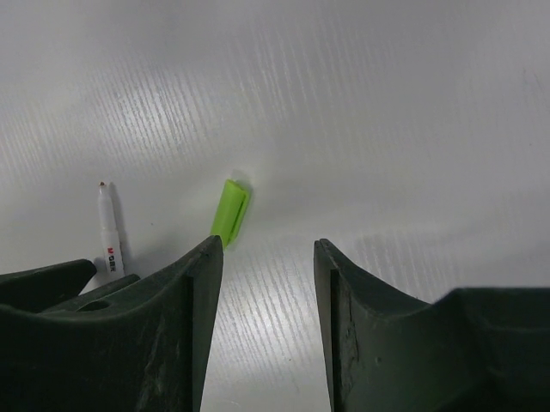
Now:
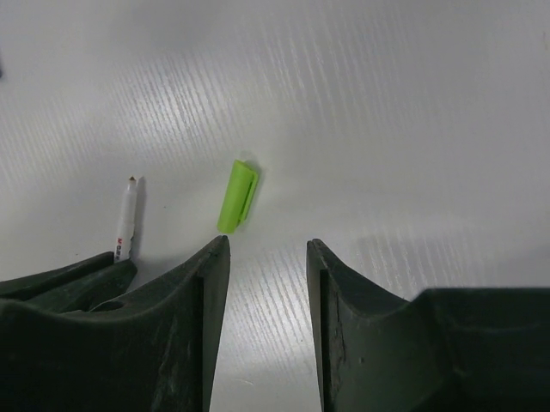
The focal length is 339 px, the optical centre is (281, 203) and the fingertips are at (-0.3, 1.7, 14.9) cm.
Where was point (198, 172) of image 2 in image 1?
[188, 189]
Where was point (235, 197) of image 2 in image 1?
[227, 216]
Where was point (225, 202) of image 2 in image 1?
[216, 220]
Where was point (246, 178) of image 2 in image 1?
[237, 199]
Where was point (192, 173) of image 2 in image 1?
[182, 191]
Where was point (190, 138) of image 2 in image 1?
[180, 156]
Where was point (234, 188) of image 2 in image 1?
[225, 207]
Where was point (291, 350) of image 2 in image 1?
[279, 368]
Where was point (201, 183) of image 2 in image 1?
[191, 200]
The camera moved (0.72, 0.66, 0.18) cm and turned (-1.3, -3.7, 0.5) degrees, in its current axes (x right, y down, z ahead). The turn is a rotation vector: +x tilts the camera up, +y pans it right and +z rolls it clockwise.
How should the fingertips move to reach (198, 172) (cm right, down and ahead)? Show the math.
In image 1: (188, 189)
Lens distortion: small
With the camera's turn undone = (188, 189) rotated by (1.3, 3.7, -0.5) degrees = (211, 182)
Parallax in x = 211 - 198 = 13 px
Pixels from centre = 211 - 281 = -70 px
Depth = (focal length * move right - pixels from centre * move ahead) / parallax = (339 * 0.72 - (-70) * 0.18) / 13 = (244.08 - (-12.6)) / 13 = 256.68 / 13 = 19.7 cm
Right of the camera = (x - centre x) * depth / focal length = (198 - 281) * 19.7 / 339 = -4.8 cm
Down from the camera = (y - centre y) * depth / focal length = (172 - 203) * 19.7 / 339 = -1.8 cm
From the fingertips = (right, down, depth) - fingertips = (-4.8, -1.8, 19.7) - (-0.3, 1.7, 14.9) = (-4.5, -3.5, 4.8) cm
Would the fingertips close on that exact spot? no
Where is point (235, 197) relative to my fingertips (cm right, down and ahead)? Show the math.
In image 1: (227, 216)
Lens distortion: small
With the camera's turn undone = (227, 216) rotated by (1.3, 3.7, -0.5) degrees = (249, 209)
Parallax in x = 249 - 235 = 14 px
Pixels from centre = 249 - 281 = -32 px
Depth = (focal length * move right - pixels from centre * move ahead) / parallax = (339 * 0.72 - (-32) * 0.18) / 14 = (244.08 - (-5.76)) / 14 = 249.84 / 14 = 17.8 cm
Right of the camera = (x - centre x) * depth / focal length = (235 - 281) * 17.8 / 339 = -2.4 cm
Down from the camera = (y - centre y) * depth / focal length = (197 - 203) * 17.8 / 339 = -0.3 cm
From the fingertips = (right, down, depth) - fingertips = (-2.4, -0.3, 17.8) - (-0.3, 1.7, 14.9) = (-2.1, -2.0, 2.9) cm
Would the fingertips close on that exact spot? no
